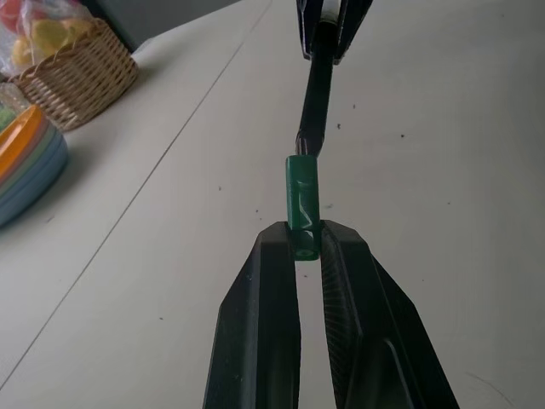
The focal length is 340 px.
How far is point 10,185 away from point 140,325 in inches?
10.50

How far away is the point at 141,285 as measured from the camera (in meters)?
0.213

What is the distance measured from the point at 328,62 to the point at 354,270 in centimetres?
9.6

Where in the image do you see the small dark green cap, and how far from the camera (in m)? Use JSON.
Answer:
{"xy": [301, 207], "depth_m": 0.102}

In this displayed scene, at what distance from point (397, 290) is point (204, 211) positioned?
182 mm

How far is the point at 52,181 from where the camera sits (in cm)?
39.3

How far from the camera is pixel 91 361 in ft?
0.620

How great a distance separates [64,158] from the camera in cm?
40.8

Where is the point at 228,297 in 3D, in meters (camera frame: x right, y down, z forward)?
(-0.009, 0.019, 0.070)

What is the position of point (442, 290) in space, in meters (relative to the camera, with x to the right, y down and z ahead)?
(0.069, 0.034, 0.136)

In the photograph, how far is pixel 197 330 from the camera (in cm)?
17.2

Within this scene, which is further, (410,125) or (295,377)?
(410,125)

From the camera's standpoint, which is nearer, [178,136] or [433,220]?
[433,220]

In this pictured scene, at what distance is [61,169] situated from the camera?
1.323 feet

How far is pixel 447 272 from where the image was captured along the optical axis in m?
0.140

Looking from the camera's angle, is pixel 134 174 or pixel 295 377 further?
pixel 134 174

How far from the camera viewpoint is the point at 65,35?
1.561ft

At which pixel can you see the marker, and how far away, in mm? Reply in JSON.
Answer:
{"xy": [318, 90], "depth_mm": 129}

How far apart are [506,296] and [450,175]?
6.8cm
